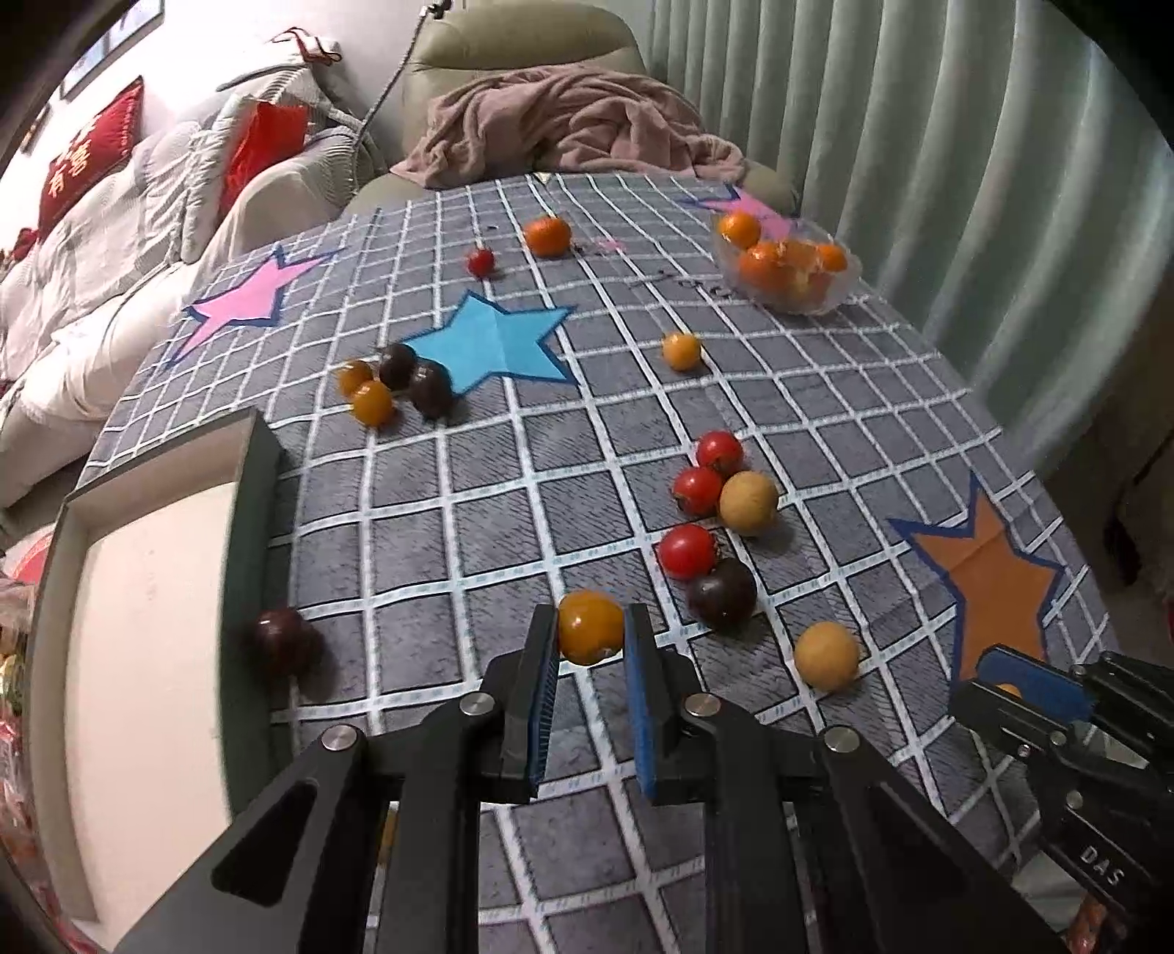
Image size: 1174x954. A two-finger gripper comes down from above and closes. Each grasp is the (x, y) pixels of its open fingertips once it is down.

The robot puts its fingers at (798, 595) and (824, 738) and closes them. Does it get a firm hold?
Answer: Yes

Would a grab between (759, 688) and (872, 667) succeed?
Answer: Yes

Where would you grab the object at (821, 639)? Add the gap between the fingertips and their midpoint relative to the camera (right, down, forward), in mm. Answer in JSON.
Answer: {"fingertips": [[787, 611], [845, 717]], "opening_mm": 49, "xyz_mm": [86, 62, 149]}

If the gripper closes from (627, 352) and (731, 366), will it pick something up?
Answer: Yes

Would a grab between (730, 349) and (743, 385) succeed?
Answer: No

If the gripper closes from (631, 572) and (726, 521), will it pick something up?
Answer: No

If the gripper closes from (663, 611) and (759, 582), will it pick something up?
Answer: Yes

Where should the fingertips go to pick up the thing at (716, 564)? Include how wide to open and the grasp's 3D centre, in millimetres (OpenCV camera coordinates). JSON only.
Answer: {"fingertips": [[649, 607], [752, 559]], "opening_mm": 48, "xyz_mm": [43, 31, 170]}

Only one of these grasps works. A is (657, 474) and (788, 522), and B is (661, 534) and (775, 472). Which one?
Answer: A

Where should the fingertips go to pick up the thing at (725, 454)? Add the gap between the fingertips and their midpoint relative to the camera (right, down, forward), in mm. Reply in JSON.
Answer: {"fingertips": [[662, 459], [795, 520]], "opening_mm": 66, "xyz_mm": [61, -6, 195]}

